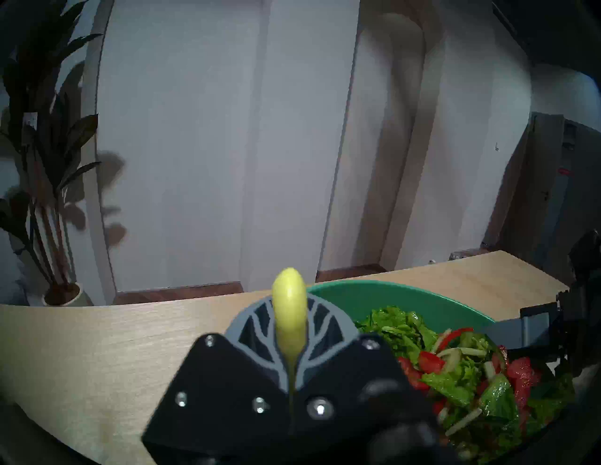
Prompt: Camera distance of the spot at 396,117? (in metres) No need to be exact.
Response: Around 1.64 m.

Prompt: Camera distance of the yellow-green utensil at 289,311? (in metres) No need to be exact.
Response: Around 0.10 m.

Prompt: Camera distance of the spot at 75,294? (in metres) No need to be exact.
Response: Around 0.90 m.

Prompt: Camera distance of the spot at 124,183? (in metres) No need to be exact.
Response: Around 1.11 m.

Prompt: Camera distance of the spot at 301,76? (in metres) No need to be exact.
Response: Around 1.09 m.

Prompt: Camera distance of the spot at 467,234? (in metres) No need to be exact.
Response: Around 2.75 m.

